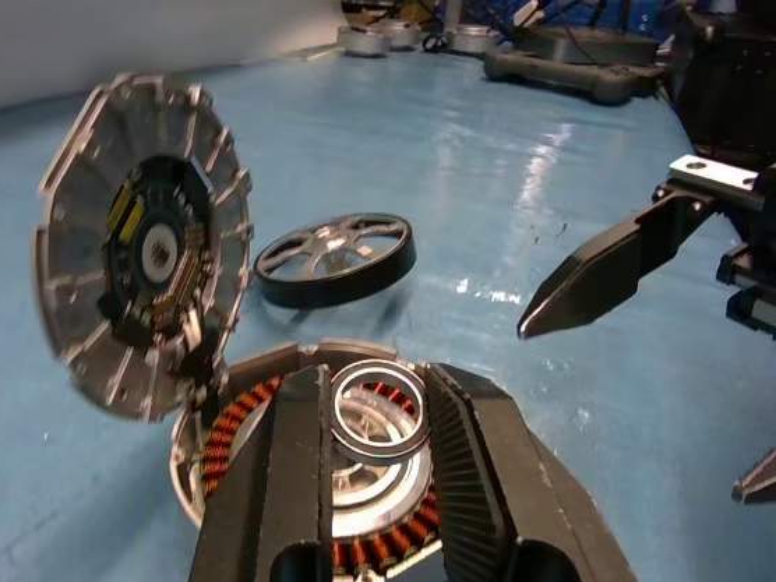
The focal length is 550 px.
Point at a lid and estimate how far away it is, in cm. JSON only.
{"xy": [141, 240], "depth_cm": 14.3}
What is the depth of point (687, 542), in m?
0.17
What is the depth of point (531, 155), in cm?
50.5
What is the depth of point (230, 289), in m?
0.18
